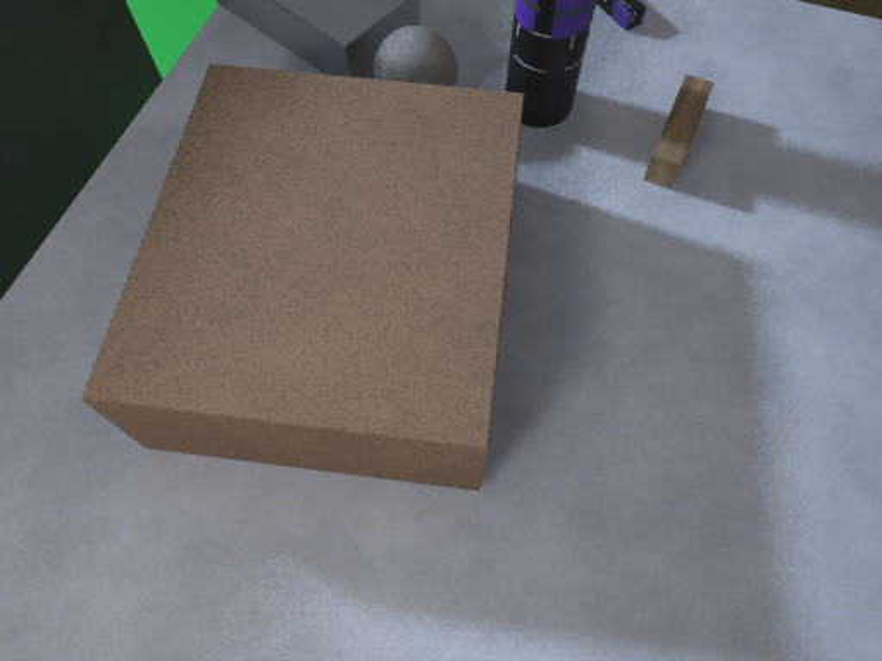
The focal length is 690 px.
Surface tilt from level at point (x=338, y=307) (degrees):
0°
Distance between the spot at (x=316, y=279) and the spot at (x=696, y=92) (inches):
12.9 inches
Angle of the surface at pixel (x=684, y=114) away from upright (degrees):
90°
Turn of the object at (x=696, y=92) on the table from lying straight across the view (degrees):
65°
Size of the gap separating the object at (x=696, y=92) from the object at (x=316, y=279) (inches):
3.8 inches
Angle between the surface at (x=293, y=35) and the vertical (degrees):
0°
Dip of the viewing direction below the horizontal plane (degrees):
64°
